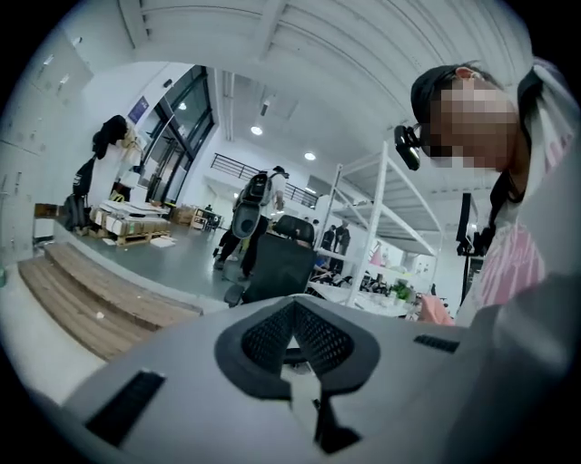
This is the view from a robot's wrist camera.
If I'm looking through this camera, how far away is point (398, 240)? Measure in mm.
1486 mm
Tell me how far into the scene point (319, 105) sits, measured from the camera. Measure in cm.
332.4 cm
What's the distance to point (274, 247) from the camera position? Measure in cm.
105.9 cm
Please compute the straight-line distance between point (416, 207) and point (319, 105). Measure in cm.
417.9 cm
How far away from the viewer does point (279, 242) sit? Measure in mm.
1082 mm
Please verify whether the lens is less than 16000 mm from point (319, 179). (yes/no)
yes
